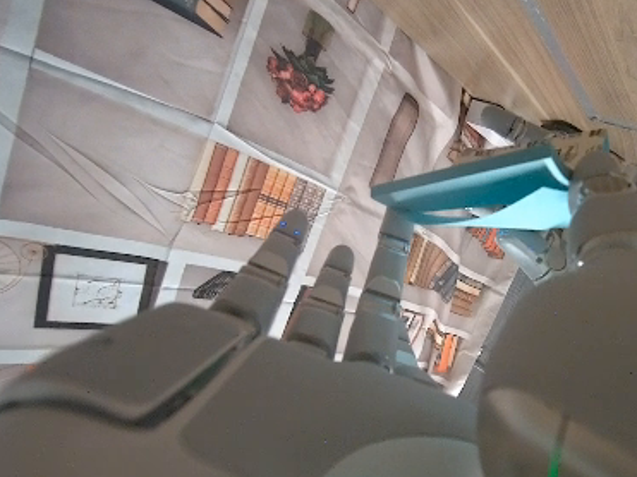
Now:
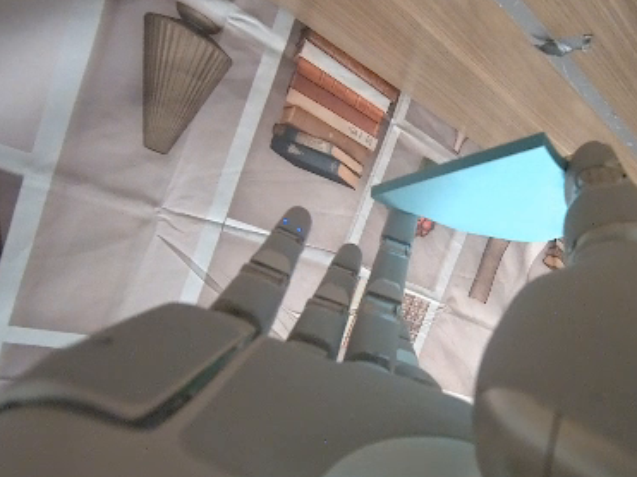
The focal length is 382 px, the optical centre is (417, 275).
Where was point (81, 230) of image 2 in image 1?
out of view
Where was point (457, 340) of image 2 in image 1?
[357, 232]
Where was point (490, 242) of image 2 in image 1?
[392, 127]
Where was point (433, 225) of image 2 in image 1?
[327, 98]
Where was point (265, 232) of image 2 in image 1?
[99, 78]
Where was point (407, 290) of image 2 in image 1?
[299, 173]
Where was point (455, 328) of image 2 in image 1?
[355, 220]
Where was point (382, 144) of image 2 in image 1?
out of view
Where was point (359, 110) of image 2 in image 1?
out of view
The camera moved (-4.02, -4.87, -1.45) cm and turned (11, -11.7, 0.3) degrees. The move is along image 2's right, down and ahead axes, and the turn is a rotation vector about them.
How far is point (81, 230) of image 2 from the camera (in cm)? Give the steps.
In image 1: out of view, so can't triangulate
Depth: about 38.1 cm
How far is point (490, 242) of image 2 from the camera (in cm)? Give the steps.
In image 1: (392, 127)
Lens distortion: small, but non-square pixels can throw off triangulation
Depth: about 69.2 cm
